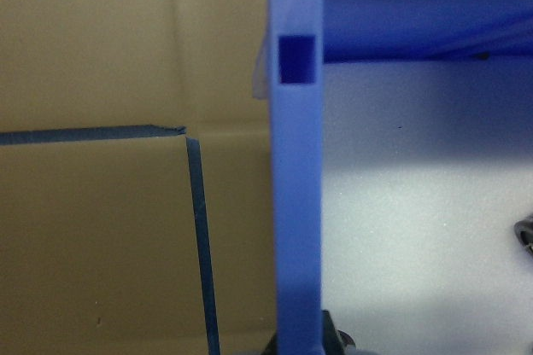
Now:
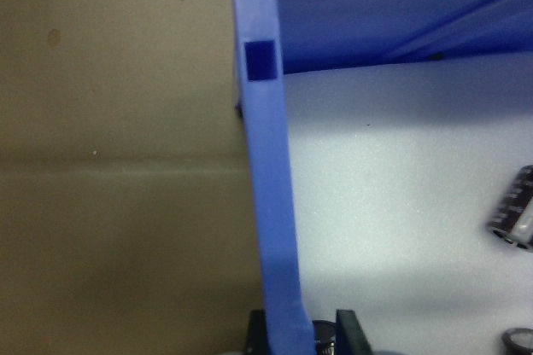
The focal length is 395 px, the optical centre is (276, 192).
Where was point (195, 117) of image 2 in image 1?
out of view
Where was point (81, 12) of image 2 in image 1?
out of view
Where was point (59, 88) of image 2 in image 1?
out of view
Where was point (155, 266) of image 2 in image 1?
out of view
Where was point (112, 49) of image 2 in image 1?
out of view
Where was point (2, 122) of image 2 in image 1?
out of view
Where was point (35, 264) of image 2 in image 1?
out of view
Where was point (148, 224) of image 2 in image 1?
out of view
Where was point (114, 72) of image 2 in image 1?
out of view
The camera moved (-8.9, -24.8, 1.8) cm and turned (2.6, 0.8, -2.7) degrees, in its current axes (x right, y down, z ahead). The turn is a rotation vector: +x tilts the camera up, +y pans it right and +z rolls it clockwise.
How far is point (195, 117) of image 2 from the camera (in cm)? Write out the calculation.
In image 1: out of view, so can't triangulate
Depth: about 24.3 cm
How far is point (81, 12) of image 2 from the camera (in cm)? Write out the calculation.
In image 1: out of view, so can't triangulate
Depth: about 22.9 cm
